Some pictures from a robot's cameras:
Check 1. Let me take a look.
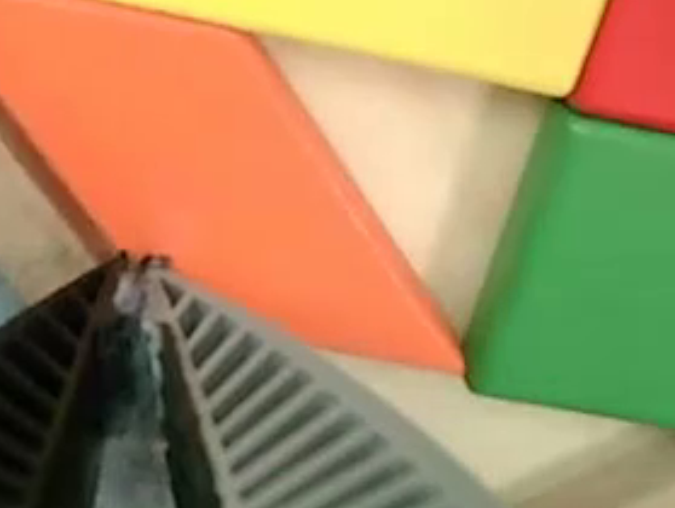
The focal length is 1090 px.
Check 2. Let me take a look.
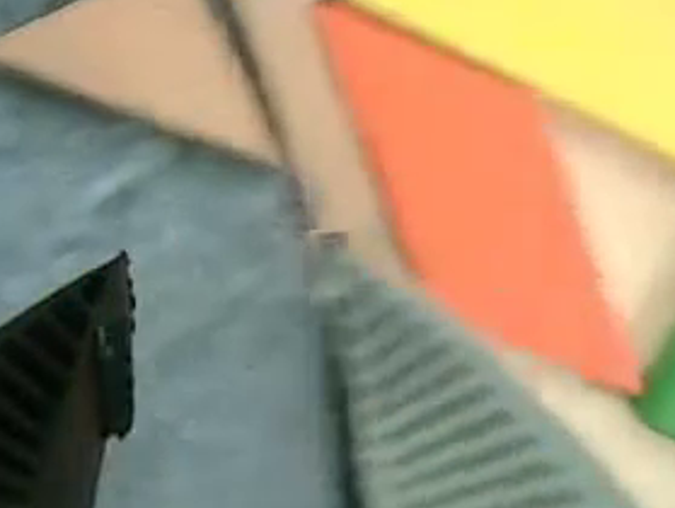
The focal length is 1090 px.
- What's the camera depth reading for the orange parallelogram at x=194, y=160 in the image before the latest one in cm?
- 12 cm
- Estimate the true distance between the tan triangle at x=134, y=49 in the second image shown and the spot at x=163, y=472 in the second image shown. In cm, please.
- 7 cm
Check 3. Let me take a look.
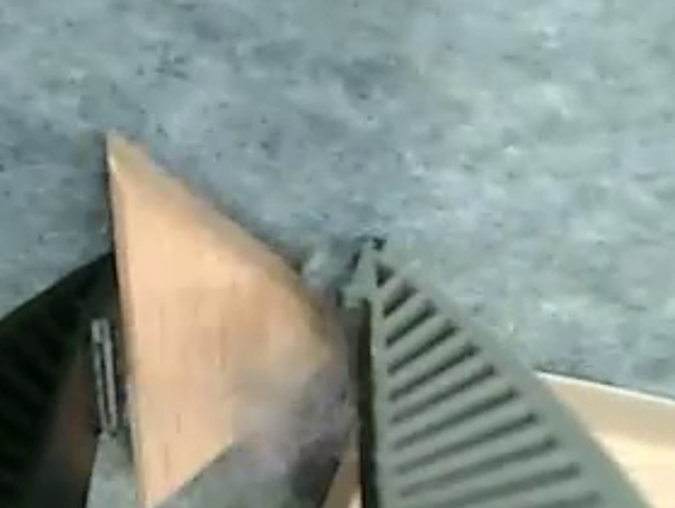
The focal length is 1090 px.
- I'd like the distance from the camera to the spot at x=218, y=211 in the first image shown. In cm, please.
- 12 cm
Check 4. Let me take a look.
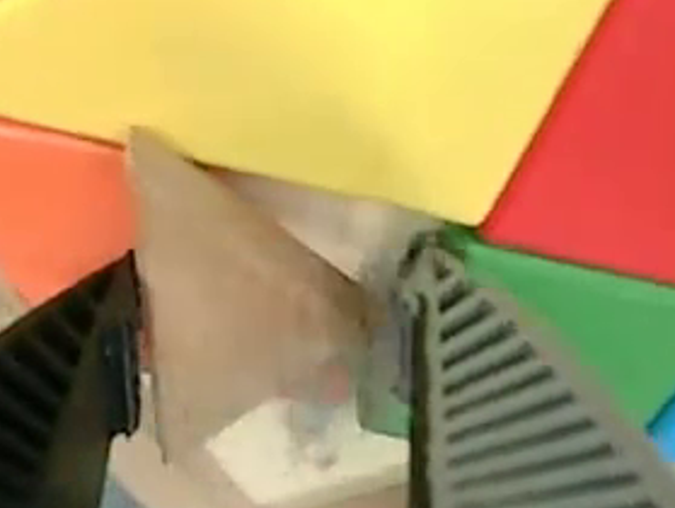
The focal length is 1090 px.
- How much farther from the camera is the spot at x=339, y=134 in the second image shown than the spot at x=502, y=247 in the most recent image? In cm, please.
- 3 cm
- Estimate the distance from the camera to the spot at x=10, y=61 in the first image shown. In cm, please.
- 11 cm
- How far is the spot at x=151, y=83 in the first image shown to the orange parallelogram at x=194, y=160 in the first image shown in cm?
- 1 cm
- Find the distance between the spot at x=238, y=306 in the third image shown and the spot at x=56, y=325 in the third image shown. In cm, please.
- 2 cm
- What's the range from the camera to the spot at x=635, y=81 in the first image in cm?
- 11 cm
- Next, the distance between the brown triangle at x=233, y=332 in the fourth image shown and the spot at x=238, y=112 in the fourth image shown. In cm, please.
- 3 cm
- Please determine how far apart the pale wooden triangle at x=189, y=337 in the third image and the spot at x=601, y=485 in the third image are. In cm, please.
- 4 cm
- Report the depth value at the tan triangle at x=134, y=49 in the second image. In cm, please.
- 15 cm
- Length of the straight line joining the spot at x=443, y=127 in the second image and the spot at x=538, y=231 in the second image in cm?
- 2 cm
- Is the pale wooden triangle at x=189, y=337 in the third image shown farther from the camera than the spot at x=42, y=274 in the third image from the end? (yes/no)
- no
